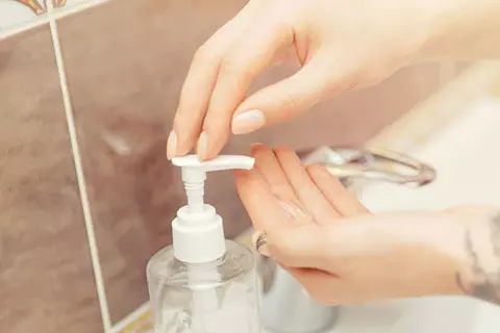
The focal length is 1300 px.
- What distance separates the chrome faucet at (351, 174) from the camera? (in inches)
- Roughly 35.8 inches.
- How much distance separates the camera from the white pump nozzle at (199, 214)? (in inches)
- Its depth is about 30.9 inches.
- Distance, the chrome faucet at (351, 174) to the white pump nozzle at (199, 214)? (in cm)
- Looks like 15.9 centimeters.
